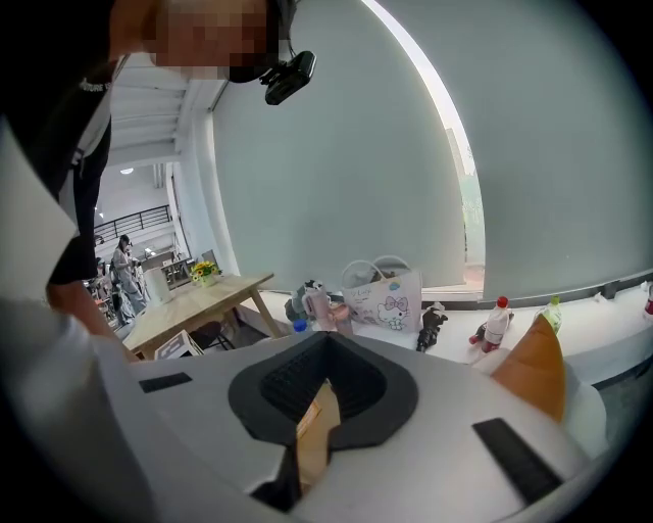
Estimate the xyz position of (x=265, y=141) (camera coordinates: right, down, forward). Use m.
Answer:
(-0.394, -0.726, 0.810)

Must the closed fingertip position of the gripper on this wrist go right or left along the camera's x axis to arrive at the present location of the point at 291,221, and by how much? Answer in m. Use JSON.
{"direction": "left", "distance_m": 0.213}

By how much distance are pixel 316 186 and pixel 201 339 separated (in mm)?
1351

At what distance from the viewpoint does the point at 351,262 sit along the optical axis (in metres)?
0.784

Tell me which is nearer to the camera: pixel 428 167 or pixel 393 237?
pixel 428 167

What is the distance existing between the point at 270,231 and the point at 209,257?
1247mm

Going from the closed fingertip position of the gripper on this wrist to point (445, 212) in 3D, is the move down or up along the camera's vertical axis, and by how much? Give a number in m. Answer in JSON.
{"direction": "up", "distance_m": 0.218}

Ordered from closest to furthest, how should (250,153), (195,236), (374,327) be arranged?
(374,327)
(250,153)
(195,236)

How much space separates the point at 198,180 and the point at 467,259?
2136 mm

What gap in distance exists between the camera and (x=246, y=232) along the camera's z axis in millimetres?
1188

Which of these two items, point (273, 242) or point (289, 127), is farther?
point (273, 242)

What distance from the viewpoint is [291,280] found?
3.524 ft

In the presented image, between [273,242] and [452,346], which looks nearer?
[452,346]

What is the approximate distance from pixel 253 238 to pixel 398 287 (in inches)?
42.49

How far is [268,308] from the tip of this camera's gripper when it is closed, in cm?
117.9

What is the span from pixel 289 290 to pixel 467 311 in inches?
42.91

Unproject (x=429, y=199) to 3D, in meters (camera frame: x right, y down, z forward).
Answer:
(0.382, -0.215, 0.510)

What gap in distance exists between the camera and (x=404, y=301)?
22.90 inches

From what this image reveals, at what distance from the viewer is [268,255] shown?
3.673 ft

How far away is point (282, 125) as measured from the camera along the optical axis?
70.8 cm

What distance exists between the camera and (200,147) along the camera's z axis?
1121 mm

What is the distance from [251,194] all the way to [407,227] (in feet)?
3.418

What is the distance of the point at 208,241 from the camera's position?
1.467 meters

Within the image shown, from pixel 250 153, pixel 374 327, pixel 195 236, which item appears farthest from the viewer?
pixel 195 236

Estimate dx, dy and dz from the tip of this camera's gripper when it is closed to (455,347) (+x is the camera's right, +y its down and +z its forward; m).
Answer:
(0.459, 0.272, 0.305)

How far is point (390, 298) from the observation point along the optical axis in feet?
1.953

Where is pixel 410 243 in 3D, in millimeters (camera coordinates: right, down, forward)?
(347, -54, 608)
